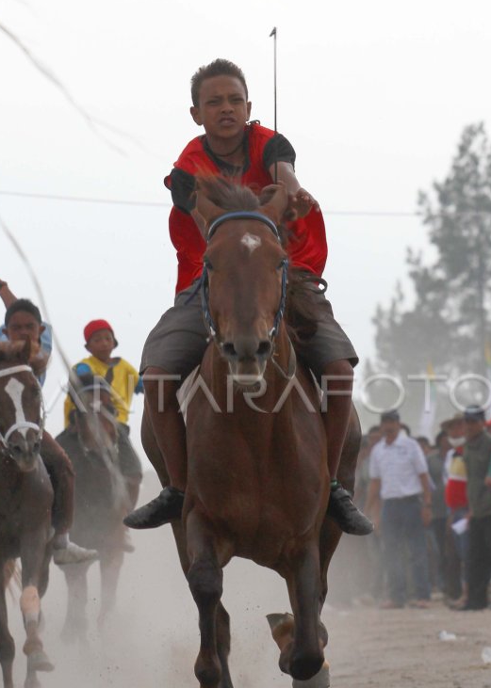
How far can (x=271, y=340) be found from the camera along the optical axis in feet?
41.6

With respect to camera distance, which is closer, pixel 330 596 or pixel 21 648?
pixel 21 648

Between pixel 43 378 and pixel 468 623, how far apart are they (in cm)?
1175

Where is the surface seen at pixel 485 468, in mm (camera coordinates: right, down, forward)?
(3133, 1622, 40613)

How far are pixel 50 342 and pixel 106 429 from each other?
3.57 metres

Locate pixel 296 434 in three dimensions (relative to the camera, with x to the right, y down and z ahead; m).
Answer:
(0.24, 0.43, 14.67)

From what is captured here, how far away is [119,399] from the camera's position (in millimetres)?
29833

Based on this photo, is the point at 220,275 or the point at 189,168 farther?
the point at 189,168

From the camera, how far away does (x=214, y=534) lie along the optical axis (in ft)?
48.5

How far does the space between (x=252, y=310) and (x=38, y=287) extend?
6.56 meters

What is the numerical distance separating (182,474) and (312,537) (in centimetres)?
103

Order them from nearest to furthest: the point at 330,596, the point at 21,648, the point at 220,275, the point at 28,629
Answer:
the point at 220,275 < the point at 28,629 < the point at 21,648 < the point at 330,596

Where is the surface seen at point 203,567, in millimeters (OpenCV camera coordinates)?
(-198, 1044, 14565)

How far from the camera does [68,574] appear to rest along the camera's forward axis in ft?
103

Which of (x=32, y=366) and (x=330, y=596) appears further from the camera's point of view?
(x=330, y=596)

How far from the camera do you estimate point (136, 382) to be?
1248 inches

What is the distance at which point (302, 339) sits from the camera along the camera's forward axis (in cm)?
1541

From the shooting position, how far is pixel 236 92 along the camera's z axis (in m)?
15.9

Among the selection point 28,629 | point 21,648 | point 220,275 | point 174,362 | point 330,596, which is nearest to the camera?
point 220,275

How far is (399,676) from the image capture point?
82.4 feet

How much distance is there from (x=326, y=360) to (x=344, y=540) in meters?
34.9

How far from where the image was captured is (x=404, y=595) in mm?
45992

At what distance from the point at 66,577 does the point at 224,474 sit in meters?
17.0
